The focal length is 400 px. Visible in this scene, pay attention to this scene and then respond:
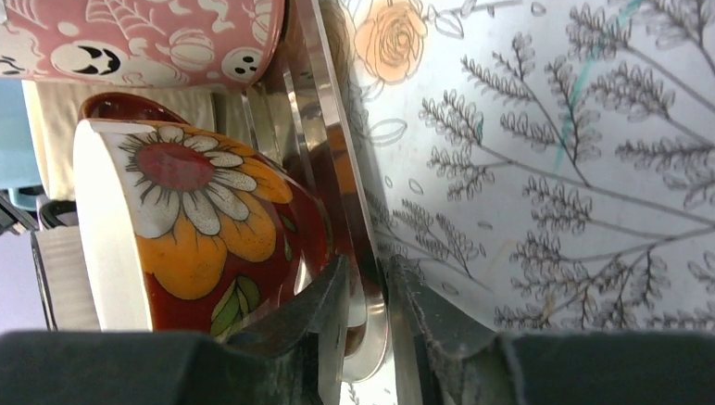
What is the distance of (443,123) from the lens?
0.128 m

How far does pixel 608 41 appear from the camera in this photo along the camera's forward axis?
91mm

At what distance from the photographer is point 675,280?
86 millimetres

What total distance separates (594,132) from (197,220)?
0.347 ft

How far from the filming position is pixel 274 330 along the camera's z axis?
7.9 centimetres

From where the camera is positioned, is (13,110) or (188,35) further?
(13,110)

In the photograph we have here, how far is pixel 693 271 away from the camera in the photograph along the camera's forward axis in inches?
3.30

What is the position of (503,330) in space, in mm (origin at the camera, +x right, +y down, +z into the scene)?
(45, 39, 121)

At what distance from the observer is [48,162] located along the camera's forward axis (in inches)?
8.15

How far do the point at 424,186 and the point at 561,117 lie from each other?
0.162 ft

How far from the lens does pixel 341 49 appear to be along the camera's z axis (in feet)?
0.525

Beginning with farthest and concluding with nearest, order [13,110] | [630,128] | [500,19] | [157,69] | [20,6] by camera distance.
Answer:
1. [13,110]
2. [157,69]
3. [20,6]
4. [500,19]
5. [630,128]

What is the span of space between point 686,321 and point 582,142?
0.047 m

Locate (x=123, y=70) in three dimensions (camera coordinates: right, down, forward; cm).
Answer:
(-9.1, -5.1, 15.8)

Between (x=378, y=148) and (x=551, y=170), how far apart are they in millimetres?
65

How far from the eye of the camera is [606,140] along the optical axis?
0.094 meters

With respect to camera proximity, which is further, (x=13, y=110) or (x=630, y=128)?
(x=13, y=110)

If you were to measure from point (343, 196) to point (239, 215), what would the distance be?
0.131 ft

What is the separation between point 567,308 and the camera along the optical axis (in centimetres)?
10.5

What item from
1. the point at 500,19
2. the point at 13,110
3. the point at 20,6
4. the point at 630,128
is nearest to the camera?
the point at 630,128

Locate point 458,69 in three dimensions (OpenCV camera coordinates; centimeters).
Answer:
(3.1, -4.0, 12.2)

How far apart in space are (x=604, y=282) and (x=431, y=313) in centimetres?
4.7
